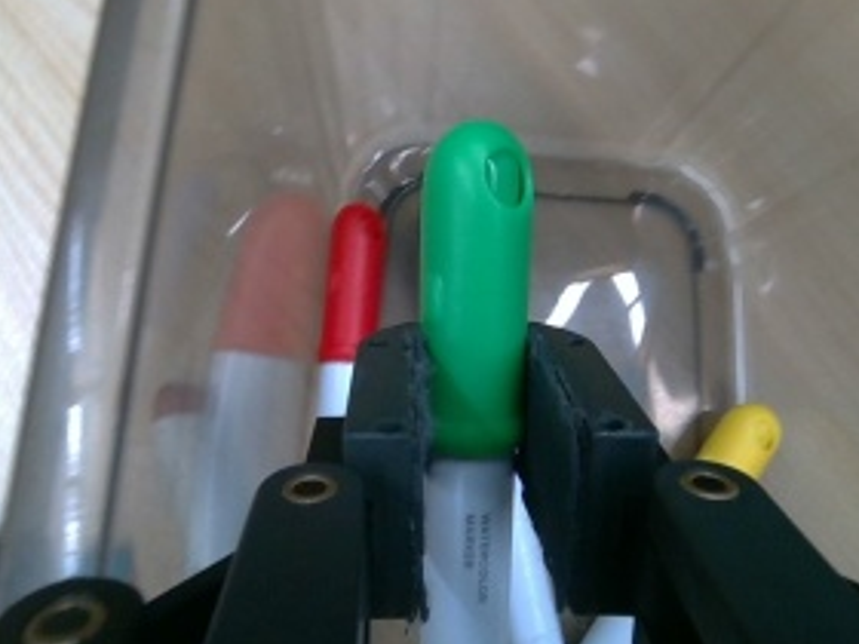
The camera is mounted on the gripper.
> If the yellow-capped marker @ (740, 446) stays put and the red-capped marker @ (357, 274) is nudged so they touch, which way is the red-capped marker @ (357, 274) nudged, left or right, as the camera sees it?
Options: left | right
right
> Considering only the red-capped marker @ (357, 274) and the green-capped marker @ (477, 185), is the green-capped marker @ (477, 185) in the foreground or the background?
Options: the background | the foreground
the foreground
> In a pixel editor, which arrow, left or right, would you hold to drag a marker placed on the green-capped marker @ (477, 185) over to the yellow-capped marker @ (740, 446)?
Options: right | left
right
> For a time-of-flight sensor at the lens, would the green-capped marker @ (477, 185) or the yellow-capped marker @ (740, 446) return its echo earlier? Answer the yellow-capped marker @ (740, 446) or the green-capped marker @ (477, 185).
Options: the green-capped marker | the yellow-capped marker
the green-capped marker
